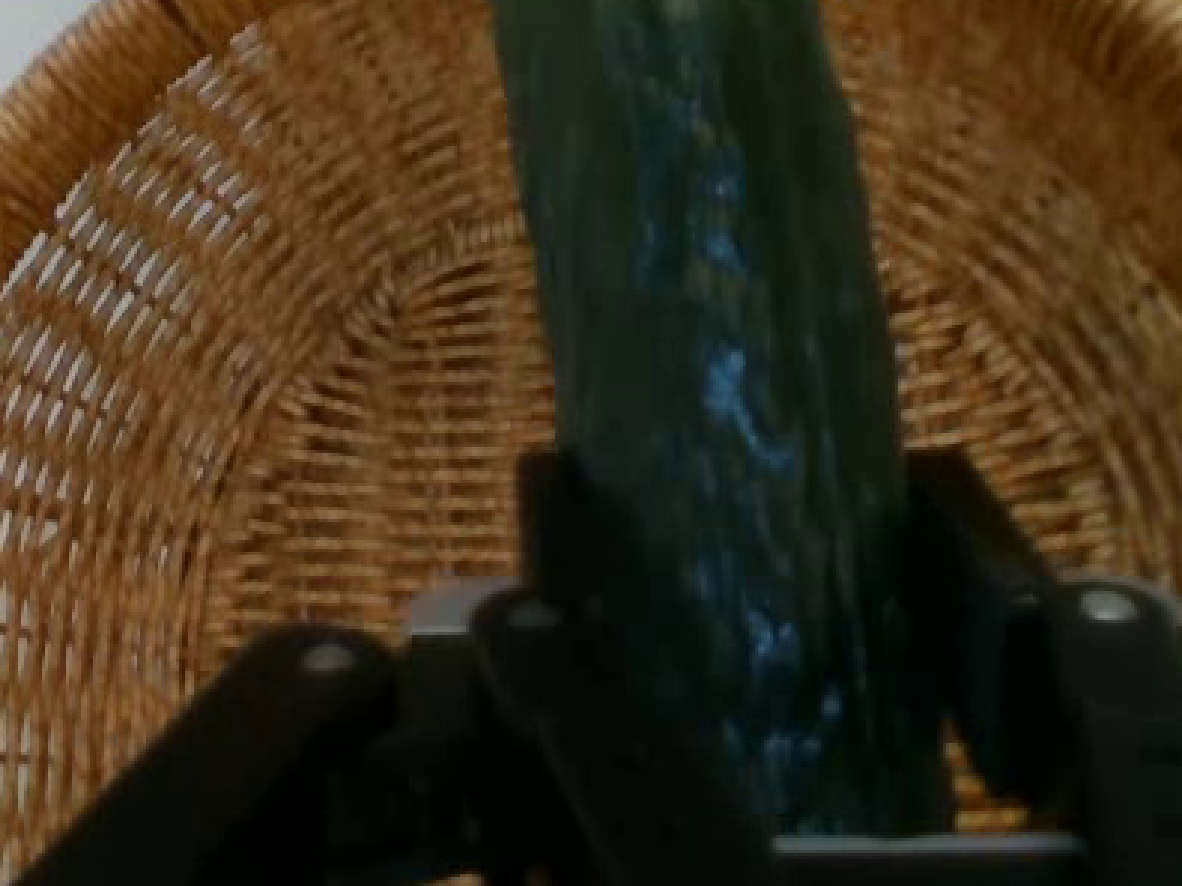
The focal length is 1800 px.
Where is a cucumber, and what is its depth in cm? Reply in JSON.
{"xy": [682, 120], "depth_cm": 16.4}
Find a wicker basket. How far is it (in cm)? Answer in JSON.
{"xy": [195, 377], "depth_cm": 36.0}
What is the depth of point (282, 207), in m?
0.356
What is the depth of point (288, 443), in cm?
35.9
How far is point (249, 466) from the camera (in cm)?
35.9
